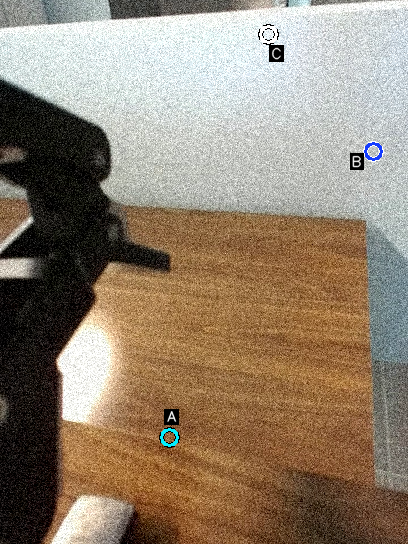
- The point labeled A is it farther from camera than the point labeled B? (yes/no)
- No
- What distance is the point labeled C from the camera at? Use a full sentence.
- Seen from the camera, the point labeled C lies at a depth of 68.8 cm.
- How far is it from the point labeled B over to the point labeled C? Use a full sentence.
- A string stretched from the point labeled B to the point labeled C would measure 25.3 cm.
